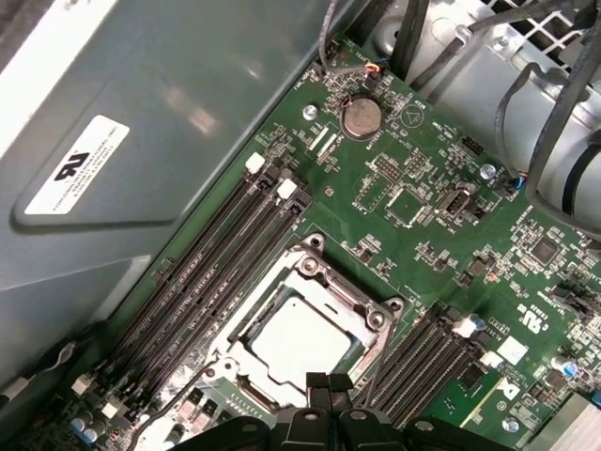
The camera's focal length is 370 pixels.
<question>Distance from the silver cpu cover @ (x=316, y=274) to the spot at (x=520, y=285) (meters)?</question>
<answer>0.112 m.</answer>
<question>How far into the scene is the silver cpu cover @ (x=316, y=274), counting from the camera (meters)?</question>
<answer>0.200 m.</answer>
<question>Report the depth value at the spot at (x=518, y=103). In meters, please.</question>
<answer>0.212 m.</answer>
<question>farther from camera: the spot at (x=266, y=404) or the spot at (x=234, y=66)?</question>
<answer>The spot at (x=266, y=404).</answer>
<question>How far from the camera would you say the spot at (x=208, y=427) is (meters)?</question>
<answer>0.204 m.</answer>
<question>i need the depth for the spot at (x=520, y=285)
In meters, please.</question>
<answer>0.202 m.</answer>
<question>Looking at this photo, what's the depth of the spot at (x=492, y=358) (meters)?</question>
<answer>0.185 m.</answer>
